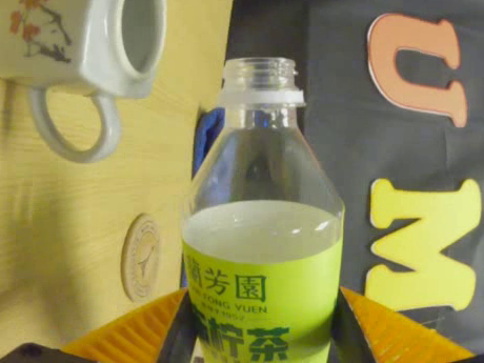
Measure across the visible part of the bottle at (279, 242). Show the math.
True size ≈ 5.3 cm
Edges: (183, 238), (341, 245)
Apparent size = √((341 − 183)² + (245 − 238)²) = 158 px
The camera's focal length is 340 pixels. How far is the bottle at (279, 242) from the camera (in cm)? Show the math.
Distance from the camera = focal length × true size / apparent size = 340 × 5.3 / 158 = 11.4 cm
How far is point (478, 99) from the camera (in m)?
0.798
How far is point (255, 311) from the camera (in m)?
0.098
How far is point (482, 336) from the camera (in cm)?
62.8
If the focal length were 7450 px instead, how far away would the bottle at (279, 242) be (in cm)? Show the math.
Distance from the camera = focal length × true size / apparent size = 7450 × 5.3 / 158 = 249.9 cm
